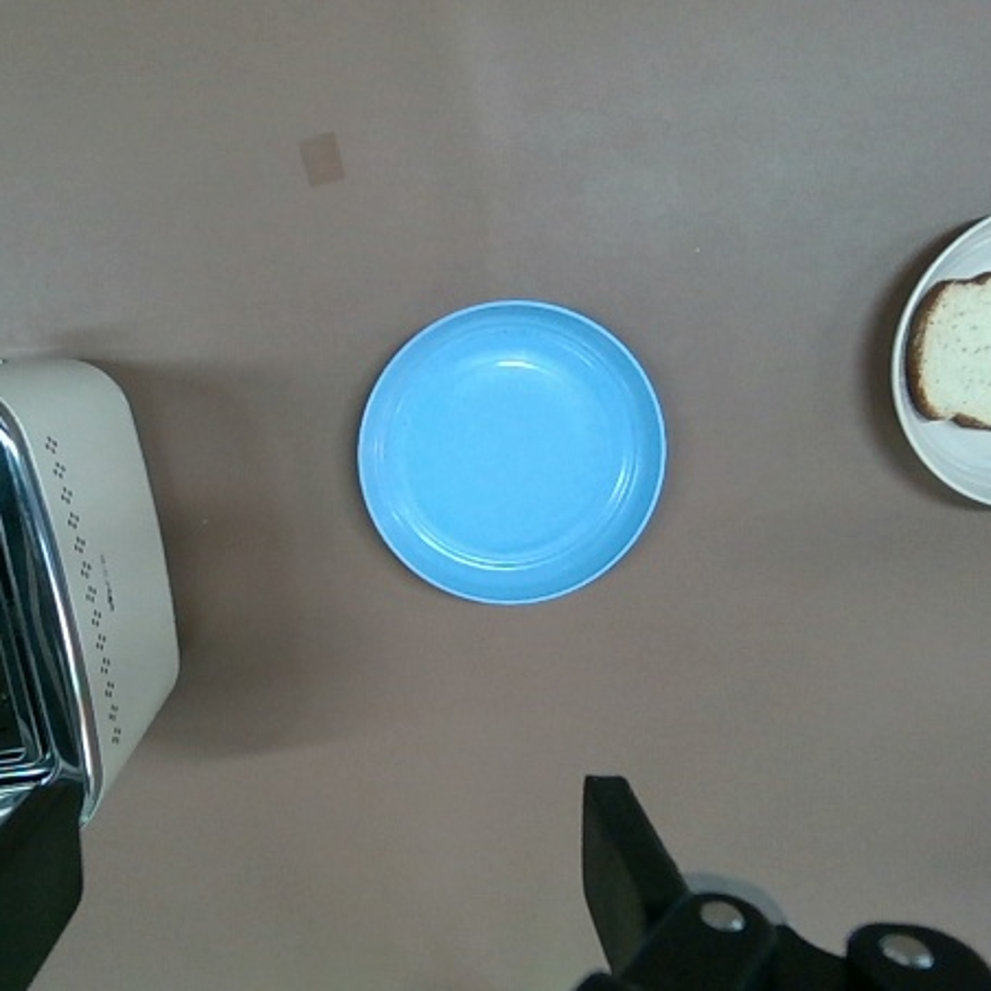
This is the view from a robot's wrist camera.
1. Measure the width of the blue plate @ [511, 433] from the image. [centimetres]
20.0
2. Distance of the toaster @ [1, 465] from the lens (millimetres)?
393
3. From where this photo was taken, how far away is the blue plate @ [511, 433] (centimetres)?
56.4
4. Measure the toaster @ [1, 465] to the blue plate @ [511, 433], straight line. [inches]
12.3
